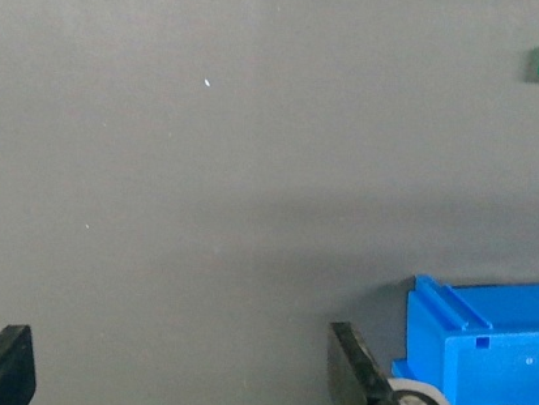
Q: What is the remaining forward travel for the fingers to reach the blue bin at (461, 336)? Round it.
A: 32 centimetres.
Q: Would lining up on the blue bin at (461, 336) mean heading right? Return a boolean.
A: True
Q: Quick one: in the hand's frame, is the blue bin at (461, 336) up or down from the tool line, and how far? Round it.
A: Down 13 centimetres.
